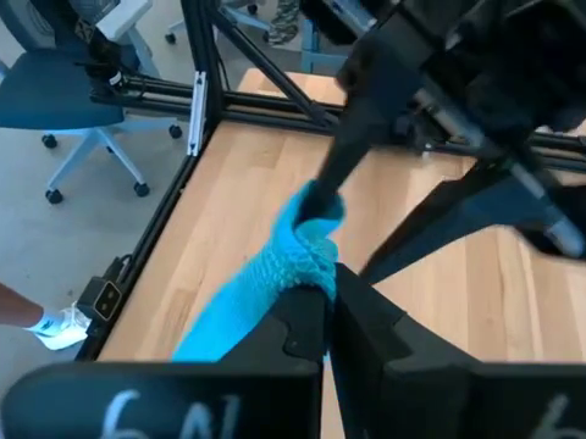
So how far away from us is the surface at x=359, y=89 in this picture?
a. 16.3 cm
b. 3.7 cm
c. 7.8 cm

a

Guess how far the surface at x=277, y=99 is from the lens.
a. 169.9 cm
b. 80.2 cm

b

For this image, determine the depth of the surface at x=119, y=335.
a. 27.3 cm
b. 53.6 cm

b

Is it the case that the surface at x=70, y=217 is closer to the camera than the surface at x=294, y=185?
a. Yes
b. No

b

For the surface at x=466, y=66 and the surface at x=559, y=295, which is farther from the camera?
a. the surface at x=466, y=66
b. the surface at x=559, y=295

b

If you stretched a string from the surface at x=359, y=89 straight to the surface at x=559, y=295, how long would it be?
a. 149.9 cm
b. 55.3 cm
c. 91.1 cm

b

